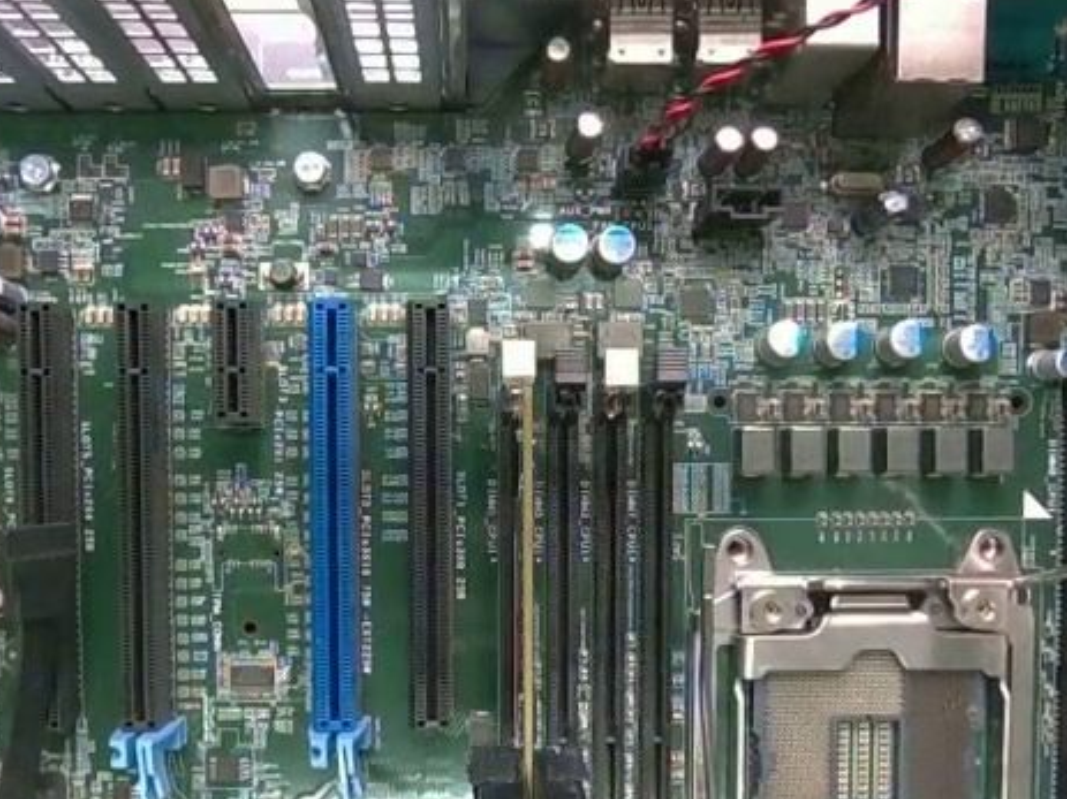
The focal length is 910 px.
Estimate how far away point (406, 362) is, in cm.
19.7
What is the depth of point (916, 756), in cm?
20.0
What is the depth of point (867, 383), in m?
0.199
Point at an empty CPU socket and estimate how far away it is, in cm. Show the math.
Position in the image: (872, 742)
Edge pixels: (732, 727), (1034, 730)
Size in pixels = sqrt((1034 - 732)^2 + (730 - 727)^2) = 302 px
True size: about 6.9 cm
Depth = focal length * true size / size in pixels = 910 * 6.9 / 302 = 20.8 cm
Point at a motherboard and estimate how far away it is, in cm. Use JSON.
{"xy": [321, 210], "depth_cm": 19.7}
